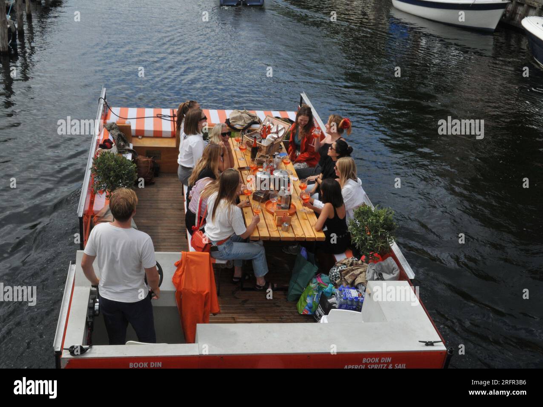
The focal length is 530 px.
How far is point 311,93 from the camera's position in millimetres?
19489

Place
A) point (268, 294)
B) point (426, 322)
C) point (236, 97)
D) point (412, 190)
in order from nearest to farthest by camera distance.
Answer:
point (426, 322) < point (268, 294) < point (412, 190) < point (236, 97)

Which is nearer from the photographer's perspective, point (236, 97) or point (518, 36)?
point (236, 97)

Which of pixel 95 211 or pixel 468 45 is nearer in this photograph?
pixel 95 211

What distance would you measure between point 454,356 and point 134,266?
5.35 meters

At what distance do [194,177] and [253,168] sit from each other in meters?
1.45

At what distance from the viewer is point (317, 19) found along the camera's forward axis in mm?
29523

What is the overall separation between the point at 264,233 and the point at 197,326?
73.9 inches

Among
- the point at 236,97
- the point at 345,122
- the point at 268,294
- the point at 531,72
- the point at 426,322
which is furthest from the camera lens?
the point at 531,72

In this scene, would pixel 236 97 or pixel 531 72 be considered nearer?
pixel 236 97

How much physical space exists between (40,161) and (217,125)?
6.82 m

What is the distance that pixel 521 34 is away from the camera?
97.1 feet

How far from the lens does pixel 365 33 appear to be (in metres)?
28.0

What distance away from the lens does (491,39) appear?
28377mm

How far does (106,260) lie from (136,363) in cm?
93

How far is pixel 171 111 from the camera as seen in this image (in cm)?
1121

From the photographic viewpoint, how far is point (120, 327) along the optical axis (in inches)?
199

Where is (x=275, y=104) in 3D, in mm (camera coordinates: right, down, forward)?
(148, -3429, 18391)

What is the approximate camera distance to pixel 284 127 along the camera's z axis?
956 centimetres

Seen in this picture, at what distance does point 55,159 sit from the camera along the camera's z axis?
13.0m

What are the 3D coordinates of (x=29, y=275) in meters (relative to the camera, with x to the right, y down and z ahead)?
(-4.00, 1.19, 8.73)

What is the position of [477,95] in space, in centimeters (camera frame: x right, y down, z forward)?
(776, -407, 1993)

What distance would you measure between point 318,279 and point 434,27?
91.0 feet
